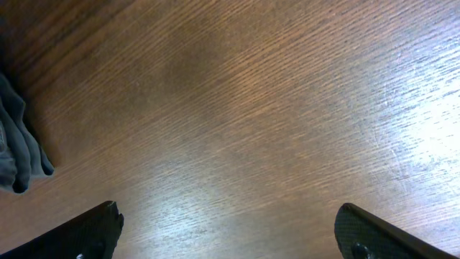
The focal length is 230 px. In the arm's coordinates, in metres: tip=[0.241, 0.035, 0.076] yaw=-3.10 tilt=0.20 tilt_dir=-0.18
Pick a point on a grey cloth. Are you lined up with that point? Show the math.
Grey cloth: pixel (21, 151)
Going straight down, the gripper lands at: (251, 130)
Offset right in the picture ≈ -0.215 m
Offset up in the picture ≈ -0.034 m
Picture right, in the arm's axes = (cos(yaw), sin(yaw)) = (cos(-3.10), sin(-3.10)) = (-0.999, -0.042)
Picture up, in the arm's axes = (-sin(yaw), cos(yaw)) = (0.042, -0.999)
Move = offset right * picture right + offset up * picture up = -0.215 * (-0.999, -0.042) + (-0.034) * (0.042, -0.999) = (0.213, 0.043) m
Goal = tip + move = (0.241, 0.035) + (0.213, 0.043) = (0.454, 0.078) m
Distance to move = sqrt(0.213^2 + 0.043^2) = 0.217 m
Lined up (within 0.02 m)? 0.217 >= 0.02, so no
